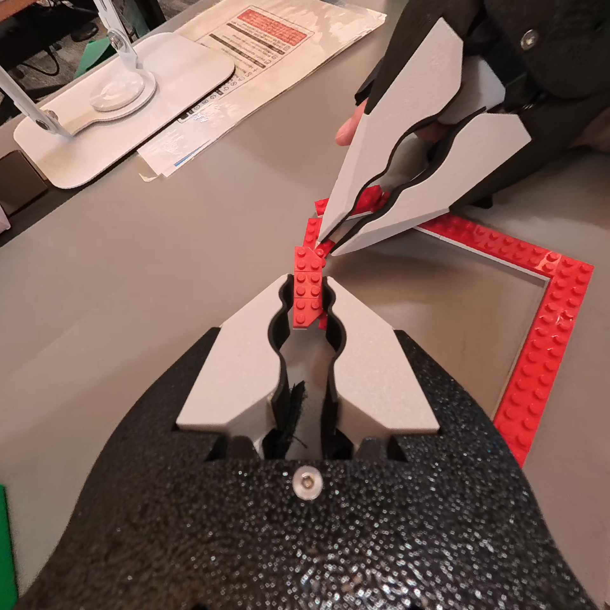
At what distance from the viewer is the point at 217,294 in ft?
0.590

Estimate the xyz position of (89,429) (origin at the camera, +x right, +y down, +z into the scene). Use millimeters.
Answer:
(-132, 76, 156)

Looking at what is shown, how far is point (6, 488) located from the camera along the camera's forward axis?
0.491 ft

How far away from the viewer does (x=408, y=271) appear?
0.547 ft

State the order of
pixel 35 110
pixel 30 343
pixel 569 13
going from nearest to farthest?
1. pixel 569 13
2. pixel 30 343
3. pixel 35 110

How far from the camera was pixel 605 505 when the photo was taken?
113 mm

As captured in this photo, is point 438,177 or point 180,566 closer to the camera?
point 180,566

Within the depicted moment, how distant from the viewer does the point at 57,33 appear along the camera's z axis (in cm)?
96.6

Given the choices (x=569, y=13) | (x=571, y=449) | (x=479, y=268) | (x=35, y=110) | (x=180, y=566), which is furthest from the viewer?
(x=35, y=110)

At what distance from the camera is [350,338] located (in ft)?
0.296

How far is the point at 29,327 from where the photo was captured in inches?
7.50

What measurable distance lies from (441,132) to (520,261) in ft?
0.306

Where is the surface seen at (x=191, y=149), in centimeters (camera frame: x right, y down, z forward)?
(-10.6, -14.6, 24.1)

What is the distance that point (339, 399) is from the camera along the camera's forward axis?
0.230 ft

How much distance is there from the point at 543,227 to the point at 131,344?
283 mm

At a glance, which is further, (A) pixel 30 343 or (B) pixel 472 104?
(A) pixel 30 343

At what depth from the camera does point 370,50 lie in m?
0.261

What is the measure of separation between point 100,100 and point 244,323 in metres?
0.342

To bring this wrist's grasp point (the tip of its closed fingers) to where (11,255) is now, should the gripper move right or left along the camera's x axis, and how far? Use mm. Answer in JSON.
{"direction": "left", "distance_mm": 253}

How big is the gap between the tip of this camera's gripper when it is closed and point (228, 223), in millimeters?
92

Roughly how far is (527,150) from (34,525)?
315 mm

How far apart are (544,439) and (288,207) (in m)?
0.206

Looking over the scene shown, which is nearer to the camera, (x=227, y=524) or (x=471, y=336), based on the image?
(x=227, y=524)

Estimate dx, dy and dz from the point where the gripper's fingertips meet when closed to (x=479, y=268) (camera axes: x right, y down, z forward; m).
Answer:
(0.110, -0.008, 0.009)

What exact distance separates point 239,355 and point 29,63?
3396 millimetres

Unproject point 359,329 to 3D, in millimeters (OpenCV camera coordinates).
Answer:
(20, 9, 95)

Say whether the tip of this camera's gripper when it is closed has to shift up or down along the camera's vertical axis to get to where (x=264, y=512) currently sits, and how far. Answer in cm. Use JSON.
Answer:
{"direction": "down", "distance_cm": 5.2}
